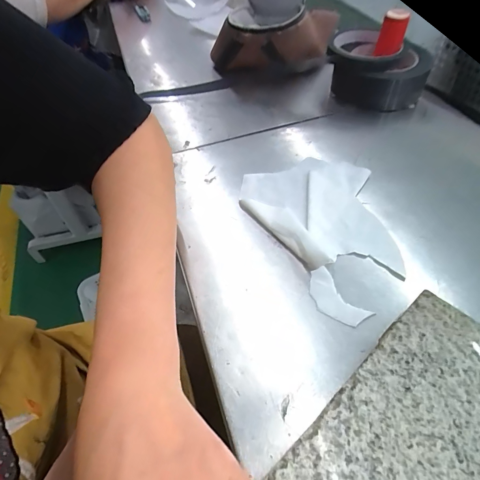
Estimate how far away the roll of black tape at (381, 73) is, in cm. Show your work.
Edges: (331, 60), (433, 60)
Real size ≈ 14.6 cm
Size in pixels = 433 − 331 = 102 px
Focal length ≈ 320 px
Depth = focal length × real size / size in pixels = 320 × 14.6 / 102 = 45.8 cm
